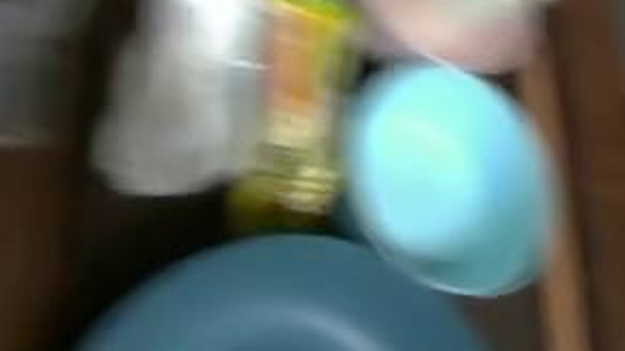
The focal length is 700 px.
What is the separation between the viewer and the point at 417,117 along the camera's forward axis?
1.249ft

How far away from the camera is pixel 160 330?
0.294 metres

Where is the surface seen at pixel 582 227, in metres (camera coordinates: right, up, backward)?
(0.178, -0.034, -0.443)

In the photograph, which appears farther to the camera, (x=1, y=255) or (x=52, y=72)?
(x=52, y=72)

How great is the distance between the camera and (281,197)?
34.6cm

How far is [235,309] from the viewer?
0.317m

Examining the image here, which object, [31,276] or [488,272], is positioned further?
[488,272]

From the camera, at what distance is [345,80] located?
1.269ft

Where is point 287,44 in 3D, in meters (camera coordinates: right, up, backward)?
(-0.010, 0.062, -0.333)

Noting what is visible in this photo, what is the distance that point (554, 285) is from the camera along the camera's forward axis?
41.7cm

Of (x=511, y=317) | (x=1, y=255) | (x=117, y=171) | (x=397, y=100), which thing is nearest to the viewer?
(x=1, y=255)

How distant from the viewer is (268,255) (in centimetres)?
31.0

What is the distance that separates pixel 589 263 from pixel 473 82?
15.5 cm

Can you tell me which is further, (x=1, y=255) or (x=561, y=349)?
(x=561, y=349)

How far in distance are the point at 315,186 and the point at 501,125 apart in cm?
11.9

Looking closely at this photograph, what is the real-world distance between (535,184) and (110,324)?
237mm

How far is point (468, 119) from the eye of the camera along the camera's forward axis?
392 mm

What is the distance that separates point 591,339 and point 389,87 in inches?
8.34

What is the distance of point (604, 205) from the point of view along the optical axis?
0.458 m

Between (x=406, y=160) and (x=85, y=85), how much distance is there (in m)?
0.168

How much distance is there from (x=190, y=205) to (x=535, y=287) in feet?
0.692

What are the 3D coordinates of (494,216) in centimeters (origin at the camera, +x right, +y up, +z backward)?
(10.5, -2.3, -39.2)

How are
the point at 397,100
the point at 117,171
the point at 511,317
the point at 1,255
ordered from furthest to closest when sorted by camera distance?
the point at 511,317, the point at 397,100, the point at 117,171, the point at 1,255
